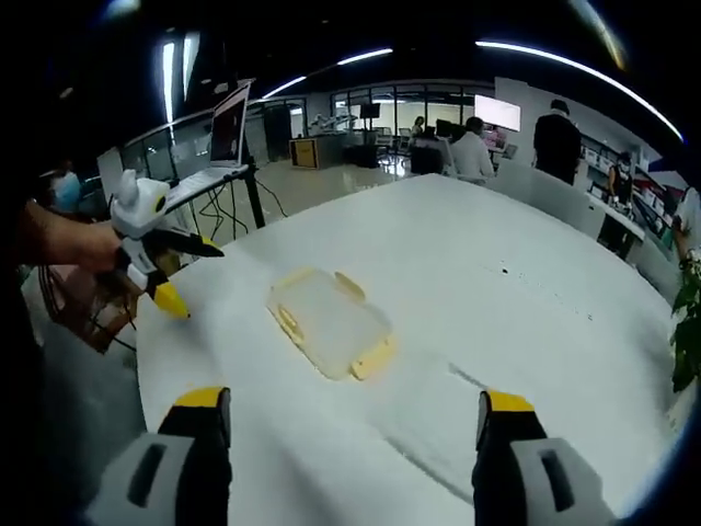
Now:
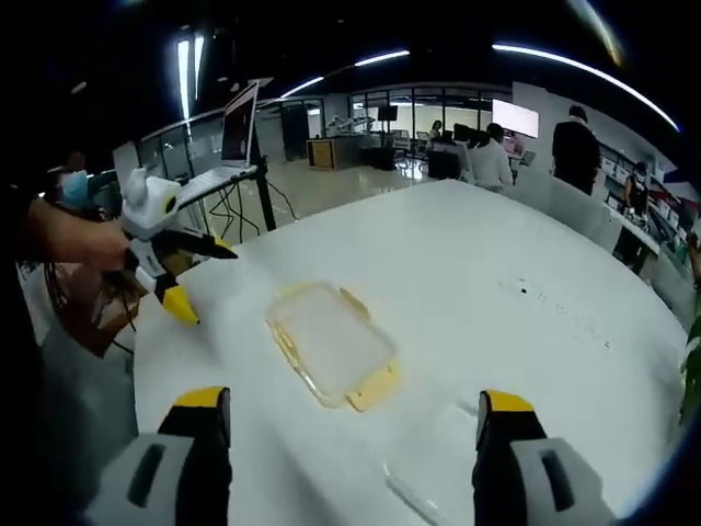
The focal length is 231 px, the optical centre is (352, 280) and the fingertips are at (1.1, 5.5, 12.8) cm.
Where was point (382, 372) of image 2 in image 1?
[379, 345]
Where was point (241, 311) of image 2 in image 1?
[238, 302]
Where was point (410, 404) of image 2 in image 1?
[407, 372]
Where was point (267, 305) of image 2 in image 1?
[265, 293]
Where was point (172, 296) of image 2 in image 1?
[164, 292]
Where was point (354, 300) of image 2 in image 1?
[350, 283]
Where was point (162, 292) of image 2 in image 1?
[153, 288]
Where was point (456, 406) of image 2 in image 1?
[450, 372]
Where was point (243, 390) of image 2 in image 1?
[246, 377]
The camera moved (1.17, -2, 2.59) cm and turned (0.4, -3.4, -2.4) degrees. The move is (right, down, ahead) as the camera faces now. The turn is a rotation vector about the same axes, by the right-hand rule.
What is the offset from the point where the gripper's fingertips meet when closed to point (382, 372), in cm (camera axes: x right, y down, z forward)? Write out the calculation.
In image 1: (379, 345)
Lens distortion: too large to triangulate
Estimated depth ≈ 22.7 cm
Right of the camera ≈ 3.1 cm
Down from the camera ≈ 9.5 cm
From the fingertips = (right, down, depth) - fingertips = (3.1, 9.5, 22.7) - (1.1, 5.5, 12.8) = (2.0, 4.0, 9.9) cm
If I closed now, would that point be between the fingertips? no
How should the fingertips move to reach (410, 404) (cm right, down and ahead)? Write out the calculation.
In image 1: (407, 372)
Lens distortion: too large to triangulate
Estimated depth ≈ 20.2 cm
Right of the camera ≈ 5.8 cm
Down from the camera ≈ 12.4 cm
From the fingertips = (right, down, depth) - fingertips = (5.8, 12.4, 20.2) - (1.1, 5.5, 12.8) = (4.7, 6.9, 7.4) cm
If I closed now, would that point be between the fingertips? no
